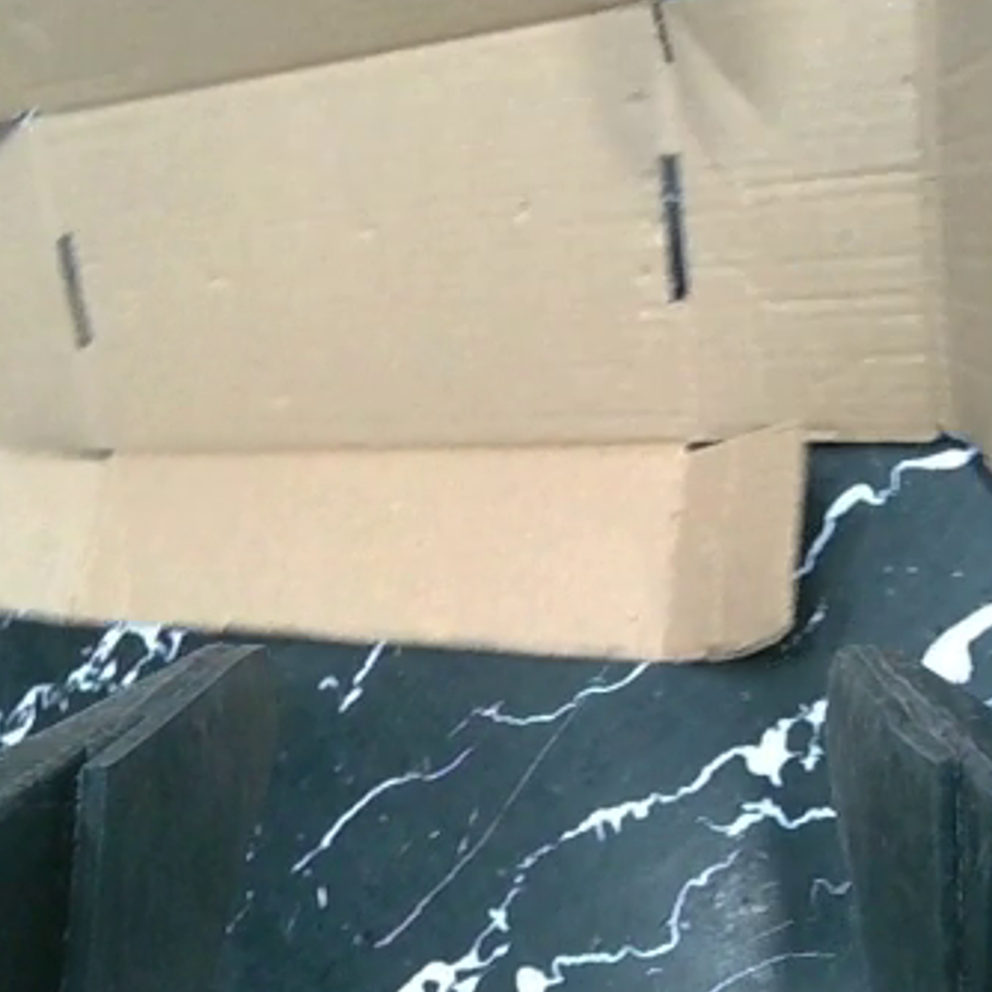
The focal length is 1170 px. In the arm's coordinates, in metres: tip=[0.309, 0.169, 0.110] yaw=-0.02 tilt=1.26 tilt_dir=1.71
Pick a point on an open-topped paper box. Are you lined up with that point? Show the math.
Open-topped paper box: at (360, 271)
Spot straight below the gripper: (768, 766)
Error right in the picture: about -0.081 m
Error up in the picture: about 0.116 m
Picture right, in the arm's axes = (cos(yaw), sin(yaw)) = (cos(-0.02), sin(-0.02)) = (1.000, -0.020)
Picture up, in the arm's axes = (-sin(yaw), cos(yaw)) = (0.020, 1.000)
Move = error right * picture right + error up * picture up = -0.081 * (1.000, -0.020) + 0.116 * (0.020, 1.000) = (-0.079, 0.118) m
New position = tip + move = (0.309, 0.169) + (-0.079, 0.118) = (0.230, 0.287) m
Length of the move = sqrt((-0.079)^2 + 0.118^2) = 0.142 m
Lined up (within 0.02 m)? 0.142 >= 0.02, so no
